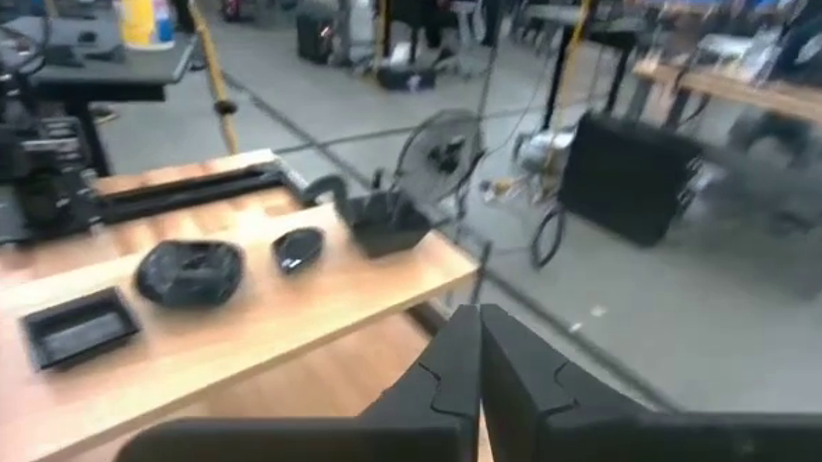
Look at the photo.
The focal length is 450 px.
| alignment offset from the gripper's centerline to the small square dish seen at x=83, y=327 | left by 269 mm / down by 115 mm |
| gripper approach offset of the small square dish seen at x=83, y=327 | 189 mm |
